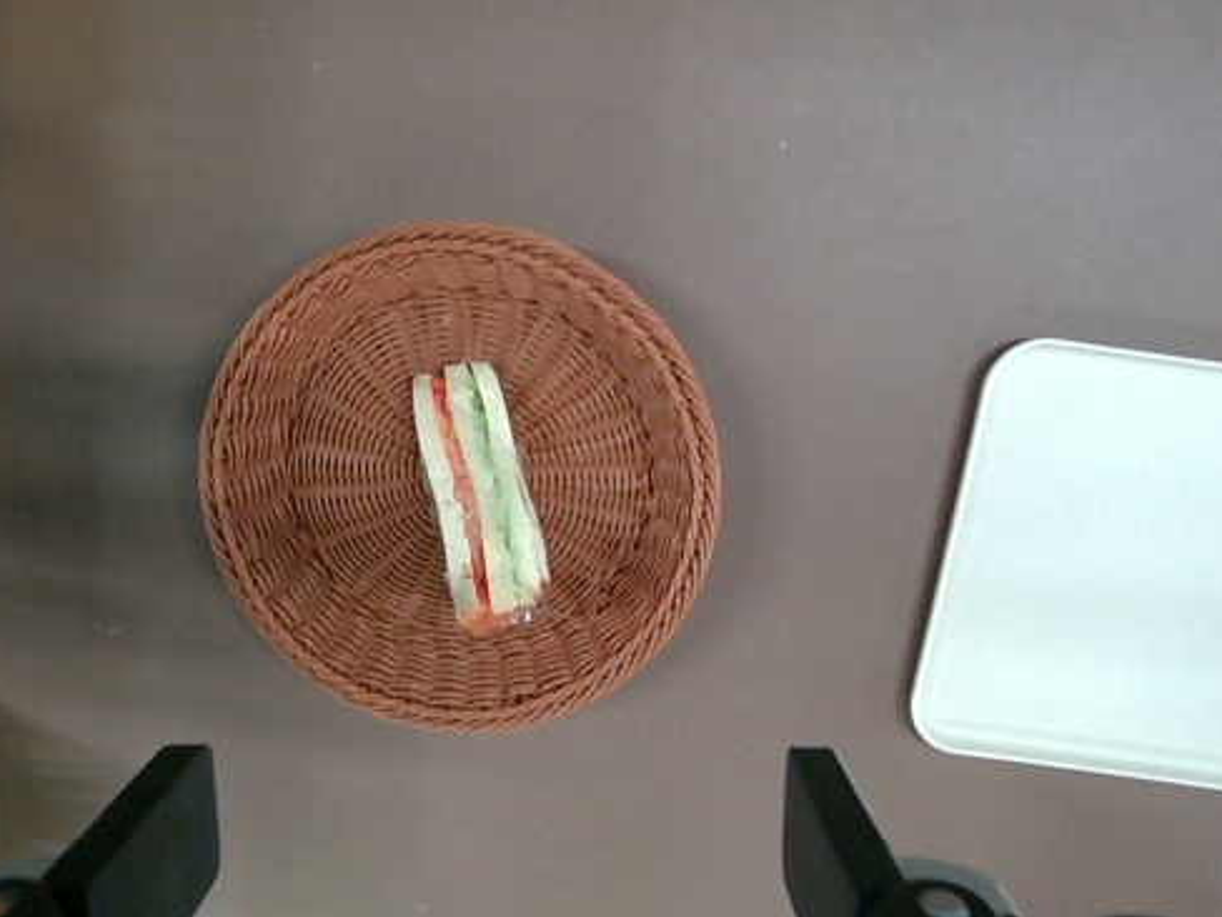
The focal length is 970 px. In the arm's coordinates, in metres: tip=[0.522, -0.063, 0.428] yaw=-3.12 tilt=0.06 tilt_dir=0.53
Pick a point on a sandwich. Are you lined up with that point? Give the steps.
Sandwich: pixel (499, 575)
Going straight down, the gripper lands at: (592, 403)
Offset right in the image ~ -0.044 m
Offset up in the image ~ -0.070 m
Image right, in the arm's axes = (cos(yaw), sin(yaw)) = (cos(-3.12), sin(-3.12)) = (-1.000, -0.022)
Image up, in the arm's axes = (-sin(yaw), cos(yaw)) = (0.022, -1.000)
Move = offset right * image right + offset up * image up = -0.044 * (-1.000, -0.022) + (-0.070) * (0.022, -1.000) = (0.042, 0.071) m
Target = tip + move = (0.522, -0.063) + (0.042, 0.071) = (0.564, 0.008) m
Length of the move = sqrt(0.042**2 + 0.071**2) = 0.082 m
Lined up (within 0.02 m)? 0.082 >= 0.02, so no
